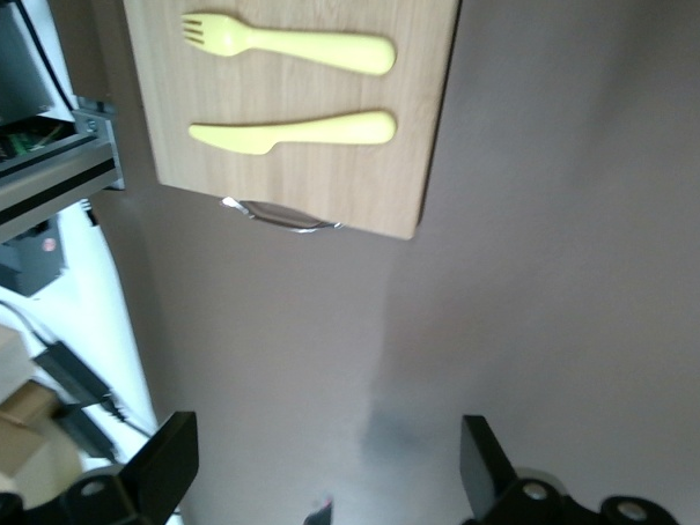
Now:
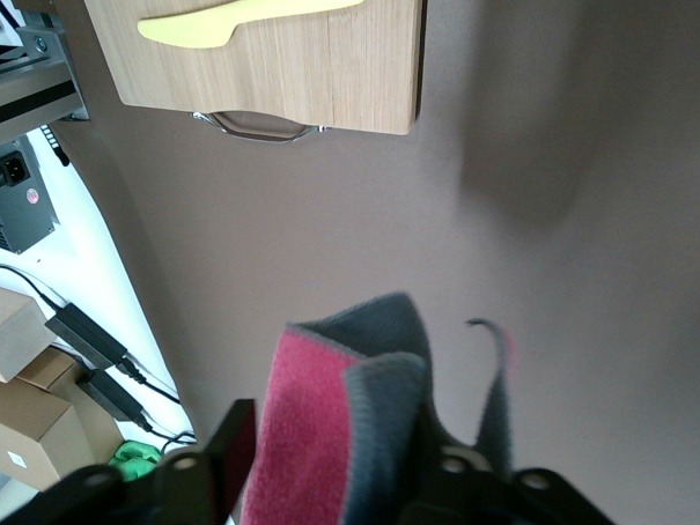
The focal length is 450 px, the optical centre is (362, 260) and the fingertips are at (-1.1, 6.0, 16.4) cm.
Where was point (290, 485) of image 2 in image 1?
out of view
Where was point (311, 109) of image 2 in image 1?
[332, 209]
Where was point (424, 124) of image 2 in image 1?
[423, 232]
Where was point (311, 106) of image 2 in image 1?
[332, 208]
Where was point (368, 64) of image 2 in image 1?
[385, 184]
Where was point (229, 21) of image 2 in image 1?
[271, 138]
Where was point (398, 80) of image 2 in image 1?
[408, 199]
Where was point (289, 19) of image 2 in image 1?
[323, 144]
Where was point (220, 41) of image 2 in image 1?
[260, 150]
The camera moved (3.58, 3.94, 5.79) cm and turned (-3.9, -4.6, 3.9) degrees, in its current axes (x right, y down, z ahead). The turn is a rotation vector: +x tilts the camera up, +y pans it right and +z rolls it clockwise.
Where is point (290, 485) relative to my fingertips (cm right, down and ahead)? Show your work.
Match in image 1: out of view, so can't triangulate
Depth ≈ 14.7 cm
Right of the camera = (x − centre x) × depth / focal length = (290 − 362) × 14.7 / 450 = -2.4 cm
Down from the camera = (y − centre y) × depth / focal length = (485 − 260) × 14.7 / 450 = 7.3 cm
Offset = (right, down, depth) − fingertips = (-2.4, 7.3, 14.7) − (-1.1, 6.0, 16.4) = (-1.3, 1.3, -1.7) cm
Between the fingers? maybe
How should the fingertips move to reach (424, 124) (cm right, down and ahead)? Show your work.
Match in image 1: (423, 232)
Lens distortion: small
With the camera's turn undone = (423, 232) rotated by (3.9, 4.6, -3.9) degrees = (458, 195)
Disparity in y = 195 − 124 = 71 px
Pixels from centre = 195 − 260 = -65 px
Depth = (focal length × move down − pixels from centre × move ahead) / disparity = (450 × 3.94 − (-65) × 5.79) / 71 = (1773 − (-376.35)) / 71 = 2149.35 / 71 = 30.3 cm
Right of the camera = (x − centre x) × depth / focal length = (424 − 362) × 30.3 / 450 = 4.2 cm
Down from the camera = (y − centre y) × depth / focal length = (124 − 260) × 30.3 / 450 = -9.2 cm
Offset = (right, down, depth) − fingertips = (4.2, -9.2, 30.3) − (-1.1, 6.0, 16.4) = (5.3, -15.2, 13.9) cm
Between the fingers? no
